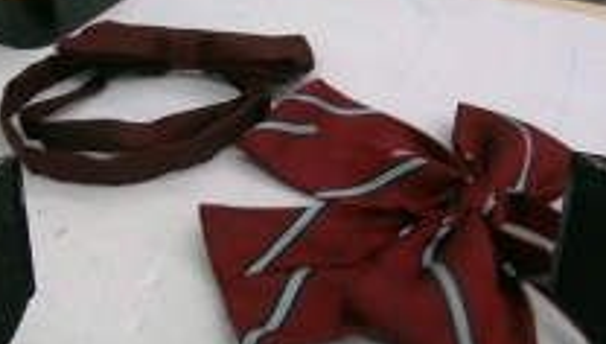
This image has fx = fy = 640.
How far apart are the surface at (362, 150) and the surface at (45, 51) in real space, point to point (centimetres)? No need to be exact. 18 centimetres
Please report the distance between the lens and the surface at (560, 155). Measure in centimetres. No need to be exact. 25 centimetres
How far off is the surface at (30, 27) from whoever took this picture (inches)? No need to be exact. 12 inches
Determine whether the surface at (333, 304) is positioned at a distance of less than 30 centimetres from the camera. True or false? true
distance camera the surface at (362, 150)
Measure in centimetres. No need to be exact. 26 centimetres
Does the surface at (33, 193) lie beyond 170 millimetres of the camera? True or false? true
